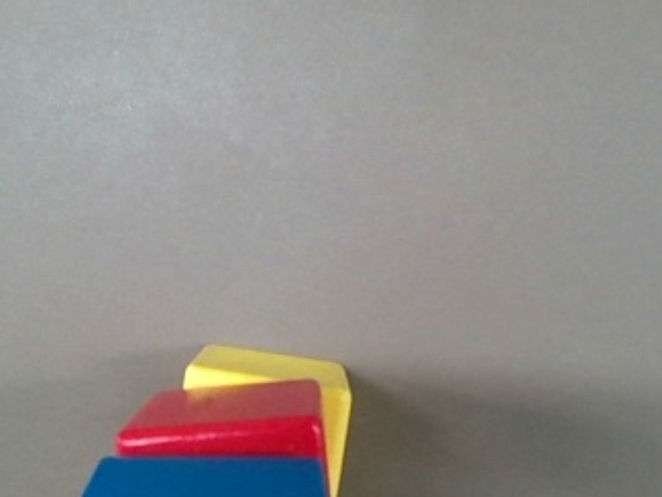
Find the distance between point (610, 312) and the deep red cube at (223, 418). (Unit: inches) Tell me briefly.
A string stretched from point (610, 312) to the deep red cube at (223, 418) would measure 6.1 in.
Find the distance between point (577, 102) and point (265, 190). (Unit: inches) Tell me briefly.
A string stretched from point (577, 102) to point (265, 190) would measure 4.4 in.
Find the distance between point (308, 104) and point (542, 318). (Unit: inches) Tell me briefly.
A string stretched from point (308, 104) to point (542, 318) would measure 4.3 in.
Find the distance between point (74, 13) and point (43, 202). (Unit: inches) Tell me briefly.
A string stretched from point (74, 13) to point (43, 202) would measure 2.7 in.
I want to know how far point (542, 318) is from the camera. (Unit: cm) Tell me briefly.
The camera sees point (542, 318) at a depth of 28.1 cm.
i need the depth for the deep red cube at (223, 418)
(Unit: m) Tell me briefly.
The depth of the deep red cube at (223, 418) is 0.188 m.
